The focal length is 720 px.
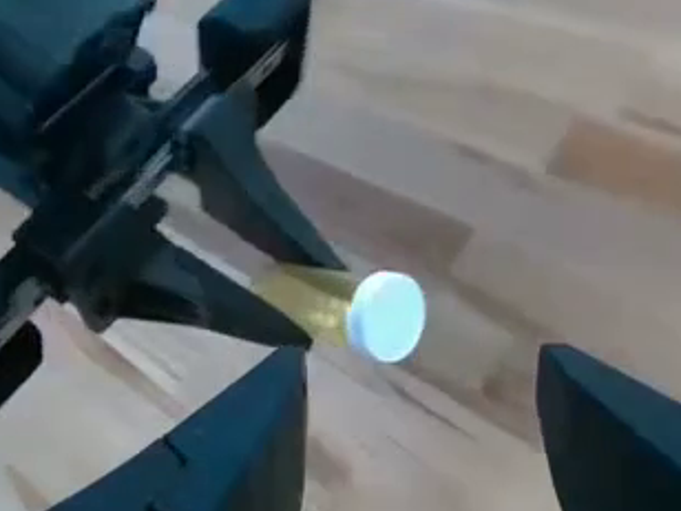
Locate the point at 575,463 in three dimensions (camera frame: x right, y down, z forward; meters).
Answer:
(0.030, 0.026, 0.090)

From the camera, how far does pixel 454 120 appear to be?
431 millimetres

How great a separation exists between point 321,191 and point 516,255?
0.138m

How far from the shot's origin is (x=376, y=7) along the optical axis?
499mm

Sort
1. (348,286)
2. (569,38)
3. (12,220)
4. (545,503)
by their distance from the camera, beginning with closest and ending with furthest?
(348,286), (545,503), (569,38), (12,220)

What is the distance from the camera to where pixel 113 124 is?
23.1 centimetres

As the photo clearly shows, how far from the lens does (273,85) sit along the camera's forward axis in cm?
28.0

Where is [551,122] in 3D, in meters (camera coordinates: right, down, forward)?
(0.119, -0.075, 0.400)

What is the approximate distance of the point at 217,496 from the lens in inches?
2.51

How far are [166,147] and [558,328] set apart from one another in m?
0.214

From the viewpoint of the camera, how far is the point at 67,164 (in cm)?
22.2

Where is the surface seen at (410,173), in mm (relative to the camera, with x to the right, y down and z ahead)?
(42, -49, 430)

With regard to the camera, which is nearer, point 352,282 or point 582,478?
point 582,478

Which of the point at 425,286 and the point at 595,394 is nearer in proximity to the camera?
the point at 595,394

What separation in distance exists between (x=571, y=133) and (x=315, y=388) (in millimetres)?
201

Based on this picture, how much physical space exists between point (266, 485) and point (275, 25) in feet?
0.691

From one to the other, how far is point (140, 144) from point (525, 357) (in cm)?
21.6

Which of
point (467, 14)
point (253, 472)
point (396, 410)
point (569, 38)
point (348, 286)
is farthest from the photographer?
point (467, 14)

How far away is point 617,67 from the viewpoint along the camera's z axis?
0.393 metres

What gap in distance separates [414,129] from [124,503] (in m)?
0.398

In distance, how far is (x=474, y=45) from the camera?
44.6 cm

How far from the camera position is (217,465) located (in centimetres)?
6.9

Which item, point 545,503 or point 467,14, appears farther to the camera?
point 467,14
